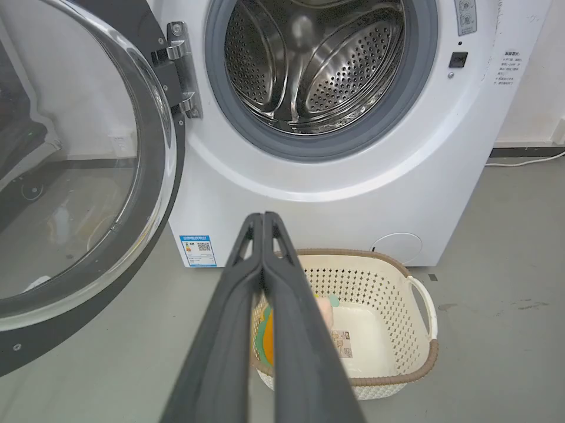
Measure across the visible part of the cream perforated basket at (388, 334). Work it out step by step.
Real size ≈ 24.0 cm
Edge pixels: (353, 251), (408, 382)
Size in the image = √((408 − 353)² + (382 − 251)²) = 142 px
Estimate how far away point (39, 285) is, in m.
0.299
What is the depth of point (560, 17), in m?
0.782
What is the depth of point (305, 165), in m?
0.535
